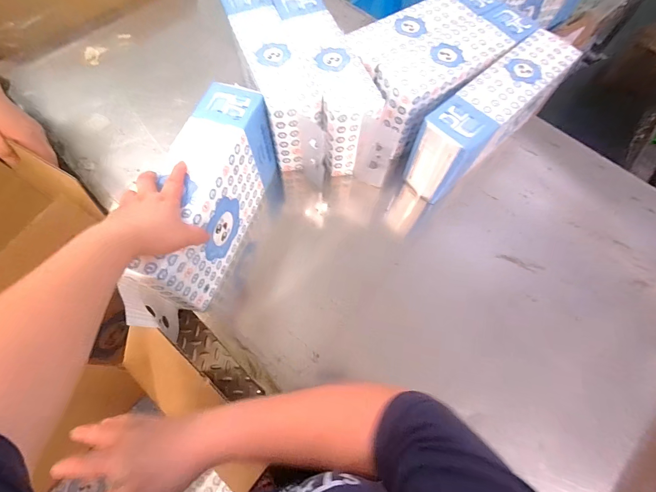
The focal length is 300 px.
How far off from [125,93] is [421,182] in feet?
2.182

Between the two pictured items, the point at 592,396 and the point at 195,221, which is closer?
the point at 195,221

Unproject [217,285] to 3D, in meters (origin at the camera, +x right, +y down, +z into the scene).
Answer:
(-0.182, 0.066, 0.500)

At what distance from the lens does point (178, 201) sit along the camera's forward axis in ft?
1.266

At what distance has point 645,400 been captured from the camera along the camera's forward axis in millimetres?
452

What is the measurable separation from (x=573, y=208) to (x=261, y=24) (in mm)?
669

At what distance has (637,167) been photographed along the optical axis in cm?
146.5

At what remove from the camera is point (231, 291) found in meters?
0.562

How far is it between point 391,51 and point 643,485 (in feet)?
2.464

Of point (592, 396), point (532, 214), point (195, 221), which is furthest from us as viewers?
point (532, 214)

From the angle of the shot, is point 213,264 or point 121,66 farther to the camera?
point 121,66

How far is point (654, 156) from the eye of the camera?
1.451m

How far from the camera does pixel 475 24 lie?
549 millimetres

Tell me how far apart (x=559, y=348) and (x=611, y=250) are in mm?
225

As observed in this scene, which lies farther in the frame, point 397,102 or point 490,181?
point 490,181

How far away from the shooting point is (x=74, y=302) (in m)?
0.254

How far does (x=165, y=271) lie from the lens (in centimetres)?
36.0

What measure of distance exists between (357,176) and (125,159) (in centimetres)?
46.3

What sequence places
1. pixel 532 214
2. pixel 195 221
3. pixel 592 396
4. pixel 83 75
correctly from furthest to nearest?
pixel 83 75 > pixel 532 214 > pixel 592 396 > pixel 195 221

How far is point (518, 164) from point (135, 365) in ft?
2.700

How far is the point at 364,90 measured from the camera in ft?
1.552

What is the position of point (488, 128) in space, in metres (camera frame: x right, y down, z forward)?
(0.242, -0.176, 0.457)

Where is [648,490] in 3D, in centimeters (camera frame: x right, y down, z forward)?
(44.2, 33.7, 41.8)
